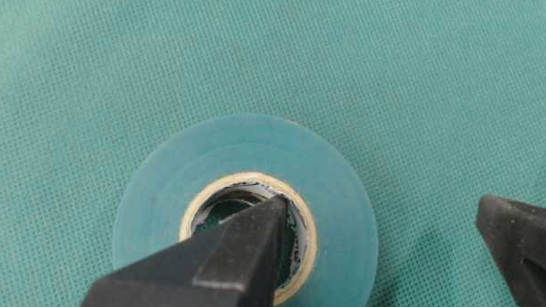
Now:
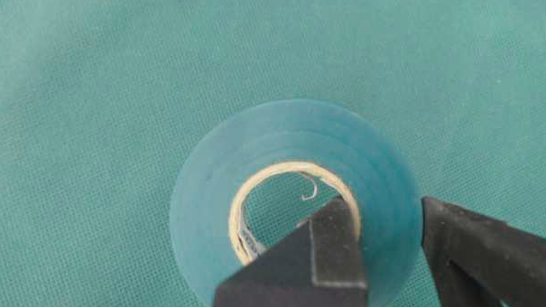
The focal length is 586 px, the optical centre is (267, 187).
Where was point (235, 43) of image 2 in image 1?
[283, 38]
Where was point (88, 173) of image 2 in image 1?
[101, 189]
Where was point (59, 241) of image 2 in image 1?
[59, 272]
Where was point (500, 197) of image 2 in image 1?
out of view
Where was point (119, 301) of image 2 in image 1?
out of view
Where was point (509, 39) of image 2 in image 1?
out of view
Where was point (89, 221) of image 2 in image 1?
[99, 248]
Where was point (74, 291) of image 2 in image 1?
out of view
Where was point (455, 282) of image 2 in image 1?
on the gripper
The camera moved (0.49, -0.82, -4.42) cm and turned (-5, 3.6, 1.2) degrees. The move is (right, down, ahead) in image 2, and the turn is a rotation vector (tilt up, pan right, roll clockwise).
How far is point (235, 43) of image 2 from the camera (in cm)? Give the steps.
Same point in image 1: (283, 38)
Lens distortion: small
Corrected for the turn = (283, 38) rotated by (5, -3.6, -1.2) degrees = (242, -18)
Disparity in y = -18 - 43 = -61 px
Pixels from centre = -18 - 187 = -205 px
Depth = (focal length * move down - pixels from centre * move ahead) / disparity = (586 * (-0.82) - (-205) * (-4.42)) / (-61) = (-480.52 - 906.1) / (-61) = -1386.62 / (-61) = 22.7 cm
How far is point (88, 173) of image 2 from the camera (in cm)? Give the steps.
Same point in image 1: (101, 189)
Lens distortion: small
Corrected for the turn = (101, 189) rotated by (5, -3.6, -1.2) degrees = (59, 141)
Disparity in y = 141 - 173 = -32 px
Pixels from centre = 141 - 187 = -46 px
Depth = (focal length * move down - pixels from centre * move ahead) / disparity = (586 * (-0.82) - (-46) * (-4.42)) / (-32) = (-480.52 - 203.32) / (-32) = -683.84 / (-32) = 21.4 cm
